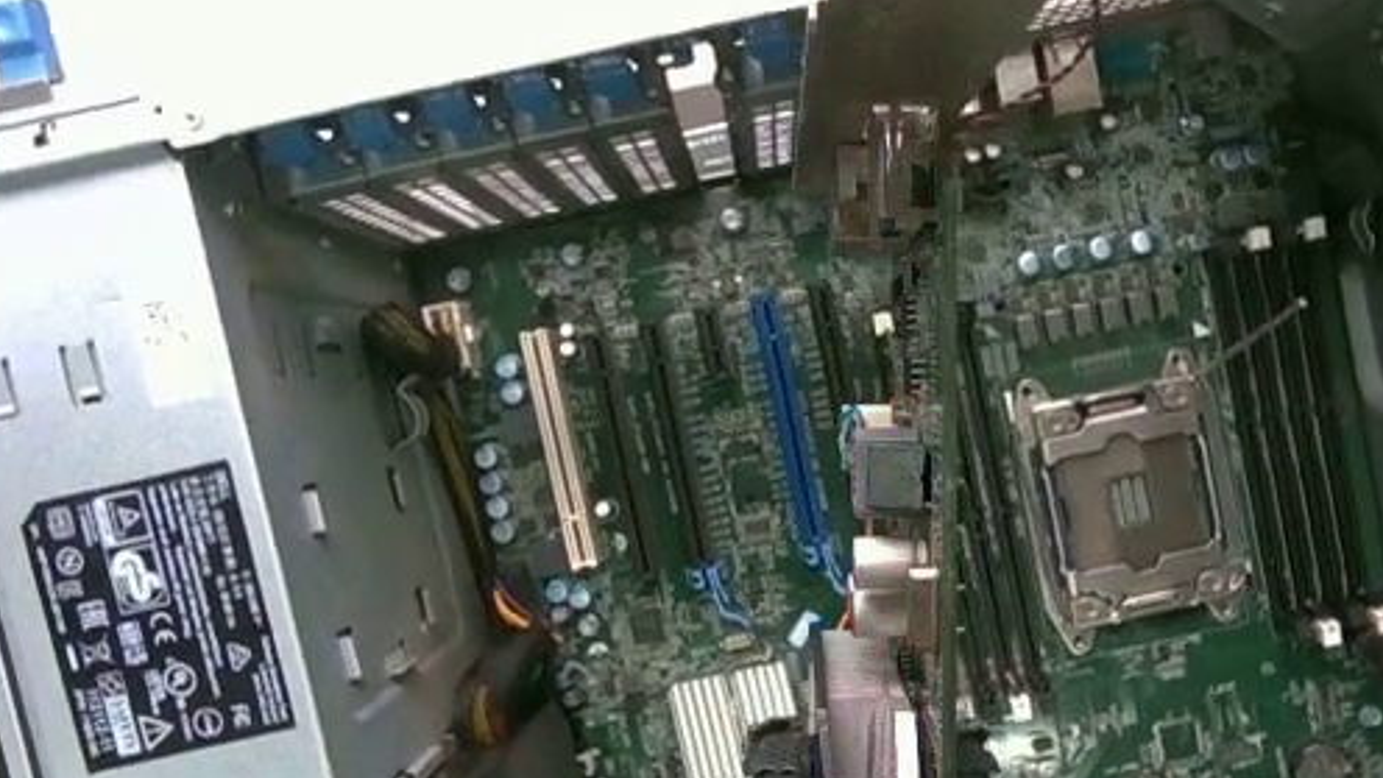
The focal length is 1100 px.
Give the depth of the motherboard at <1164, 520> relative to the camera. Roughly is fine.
about 0.40 m
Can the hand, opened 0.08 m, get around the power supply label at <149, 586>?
yes
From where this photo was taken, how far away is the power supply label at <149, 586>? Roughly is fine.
about 0.25 m
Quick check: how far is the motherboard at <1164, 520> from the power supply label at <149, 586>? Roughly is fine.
about 0.32 m
